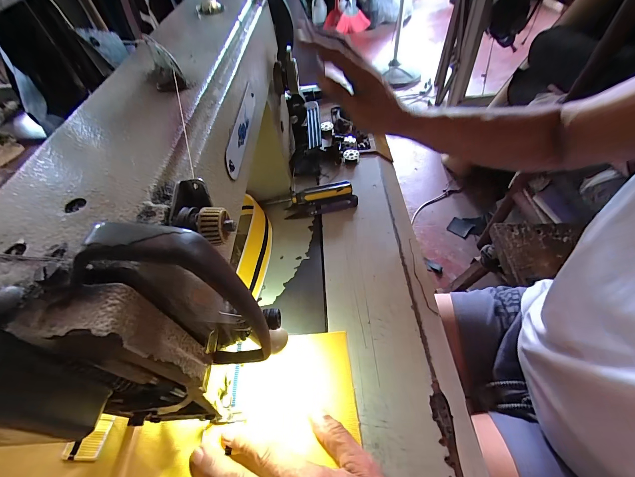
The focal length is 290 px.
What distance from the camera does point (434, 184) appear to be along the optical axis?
1526 millimetres

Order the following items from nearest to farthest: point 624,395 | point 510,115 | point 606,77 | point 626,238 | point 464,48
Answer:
1. point 624,395
2. point 626,238
3. point 510,115
4. point 606,77
5. point 464,48

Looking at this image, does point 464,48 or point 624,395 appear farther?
point 464,48

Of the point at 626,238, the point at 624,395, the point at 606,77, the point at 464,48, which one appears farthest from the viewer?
the point at 464,48

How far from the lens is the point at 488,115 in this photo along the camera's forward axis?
37.5cm

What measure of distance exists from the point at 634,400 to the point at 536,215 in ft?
2.806

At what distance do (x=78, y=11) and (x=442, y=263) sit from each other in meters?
1.288

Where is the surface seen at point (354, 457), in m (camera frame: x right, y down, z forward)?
(0.026, 0.156, 0.204)

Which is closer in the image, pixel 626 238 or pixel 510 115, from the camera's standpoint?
pixel 626 238

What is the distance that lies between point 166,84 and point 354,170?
0.323 m

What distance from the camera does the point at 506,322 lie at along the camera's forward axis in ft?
1.398

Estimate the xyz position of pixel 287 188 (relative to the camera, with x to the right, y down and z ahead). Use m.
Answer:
(-0.043, -0.071, 0.410)

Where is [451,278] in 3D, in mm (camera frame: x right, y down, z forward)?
(546, 162, 1166)

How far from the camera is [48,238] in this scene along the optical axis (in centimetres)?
9.7

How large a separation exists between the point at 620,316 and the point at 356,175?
326 millimetres

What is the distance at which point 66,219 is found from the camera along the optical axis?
4.04 inches

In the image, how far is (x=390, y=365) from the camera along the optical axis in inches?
10.49

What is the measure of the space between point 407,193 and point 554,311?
1.253 m

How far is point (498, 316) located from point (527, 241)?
1.212 ft

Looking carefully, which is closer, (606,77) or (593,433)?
(593,433)

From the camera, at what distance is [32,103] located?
0.942 meters

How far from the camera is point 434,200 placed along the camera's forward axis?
145.8cm

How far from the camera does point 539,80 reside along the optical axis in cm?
94.4
